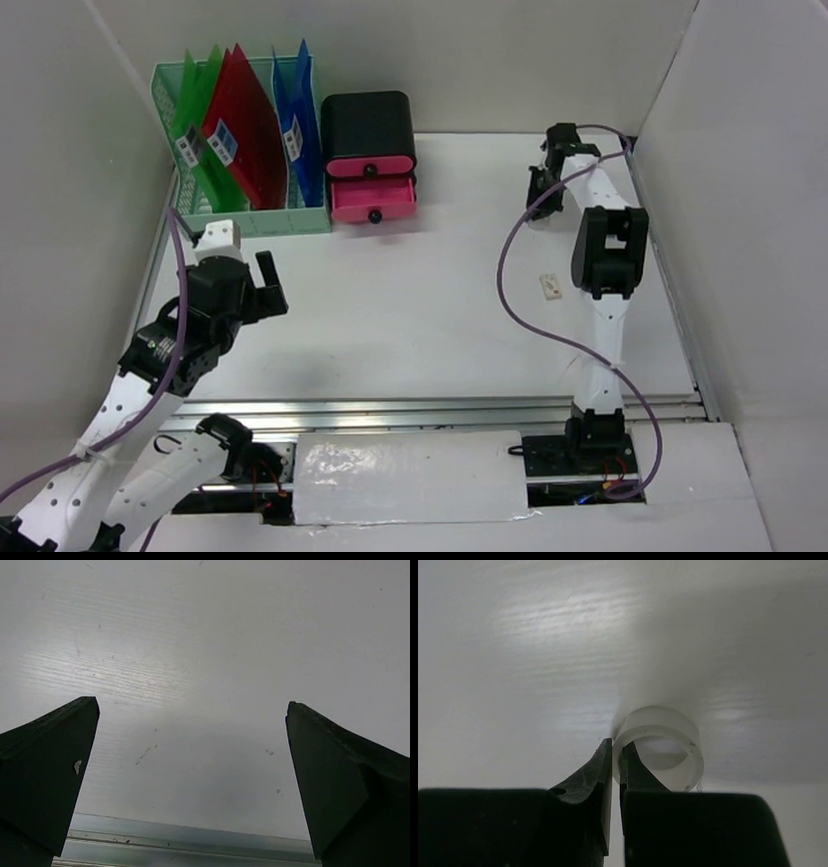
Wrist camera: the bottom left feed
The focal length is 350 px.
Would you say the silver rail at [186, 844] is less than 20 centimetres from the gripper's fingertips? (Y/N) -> N
